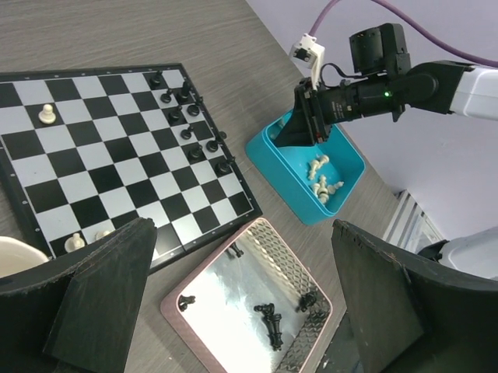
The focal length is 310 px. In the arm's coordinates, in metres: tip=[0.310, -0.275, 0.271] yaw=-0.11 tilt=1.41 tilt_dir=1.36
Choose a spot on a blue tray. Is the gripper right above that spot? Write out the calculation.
Blue tray: pixel (284, 166)
Spot straight below the gripper: (131, 298)
Gap right in the image: about 0.191 m
Gap up in the image: about 0.207 m
Image right, in the arm's axes = (cos(yaw), sin(yaw)) = (cos(-0.11), sin(-0.11)) = (0.994, -0.110)
Image up, in the arm's axes = (-sin(yaw), cos(yaw)) = (0.110, 0.994)
Move = gap right * image right + gap up * image up = 0.191 * (0.994, -0.110) + 0.207 * (0.110, 0.994) = (0.213, 0.185) m
Goal = tip + move = (0.310, -0.275) + (0.213, 0.185) = (0.523, -0.090) m
Distance to move = sqrt(0.213^2 + 0.185^2) = 0.282 m
Lined up (within 0.02 m)? 0.282 >= 0.02, so no
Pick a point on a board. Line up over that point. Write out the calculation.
Board: pixel (111, 163)
Spot straight below the gripper: (131, 298)
Gap right in the image: about -0.051 m
Gap up in the image: about 0.151 m
Image right, in the arm's axes = (cos(yaw), sin(yaw)) = (cos(-0.11), sin(-0.11)) = (0.994, -0.110)
Image up, in the arm's axes = (-sin(yaw), cos(yaw)) = (0.110, 0.994)
Move = gap right * image right + gap up * image up = -0.051 * (0.994, -0.110) + 0.151 * (0.110, 0.994) = (-0.034, 0.156) m
Goal = tip + move = (0.310, -0.275) + (-0.034, 0.156) = (0.276, -0.119) m
Distance to move = sqrt((-0.034)^2 + 0.156^2) = 0.160 m
Lined up already (within 0.02 m)? 0.160 >= 0.02, so no
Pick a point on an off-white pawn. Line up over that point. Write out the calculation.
Off-white pawn: pixel (47, 116)
Spot straight below the gripper: (131, 298)
Gap right in the image: about -0.129 m
Gap up in the image: about 0.183 m
Image right, in the arm's axes = (cos(yaw), sin(yaw)) = (cos(-0.11), sin(-0.11)) = (0.994, -0.110)
Image up, in the arm's axes = (-sin(yaw), cos(yaw)) = (0.110, 0.994)
Move = gap right * image right + gap up * image up = -0.129 * (0.994, -0.110) + 0.183 * (0.110, 0.994) = (-0.108, 0.196) m
Goal = tip + move = (0.310, -0.275) + (-0.108, 0.196) = (0.202, -0.079) m
Distance to move = sqrt((-0.108)^2 + 0.196^2) = 0.224 m
Lined up already (within 0.02 m)? 0.224 >= 0.02, so no
